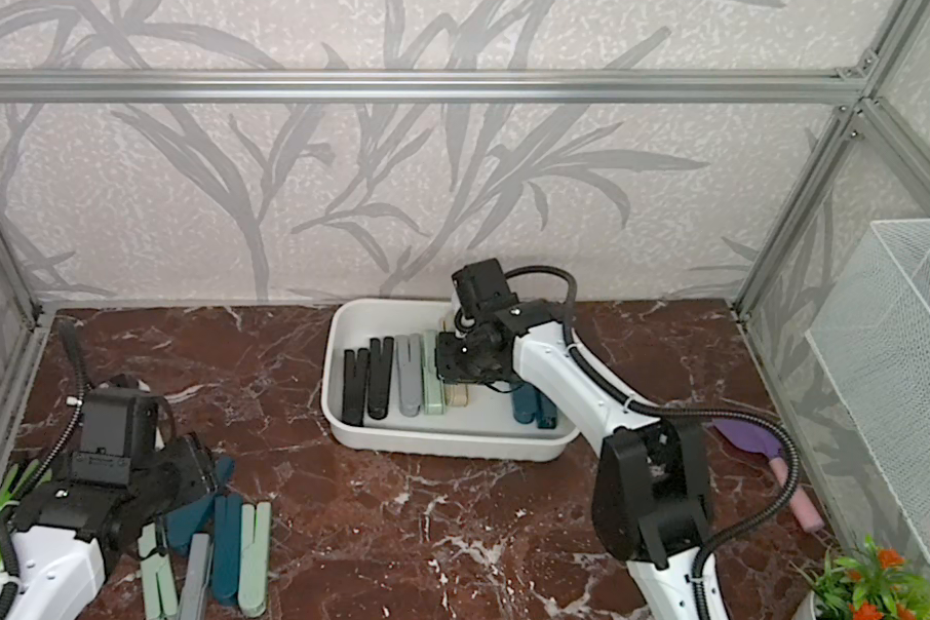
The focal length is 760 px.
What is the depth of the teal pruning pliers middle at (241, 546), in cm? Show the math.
Edge pixels: (239, 596), (243, 497)
Actual span ≈ 12.8 cm
Span in pixels = √((243 - 239)² + (596 - 497)²) = 99 px
Distance from the camera = focal length × actual span / span in pixels = 760 × 12.8 / 99 = 98.3 cm
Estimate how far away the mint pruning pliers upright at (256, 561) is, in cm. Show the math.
Edge pixels: (256, 506), (256, 616)
Actual span ≈ 13.8 cm
Span in pixels = 616 - 506 = 110 px
Distance from the camera = focal length × actual span / span in pixels = 760 × 13.8 / 110 = 95.3 cm
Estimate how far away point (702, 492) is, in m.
0.684
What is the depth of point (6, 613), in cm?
49.1
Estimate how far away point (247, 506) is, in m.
0.975
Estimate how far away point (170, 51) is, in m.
0.946
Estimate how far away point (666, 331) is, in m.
1.202
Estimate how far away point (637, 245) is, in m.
1.194
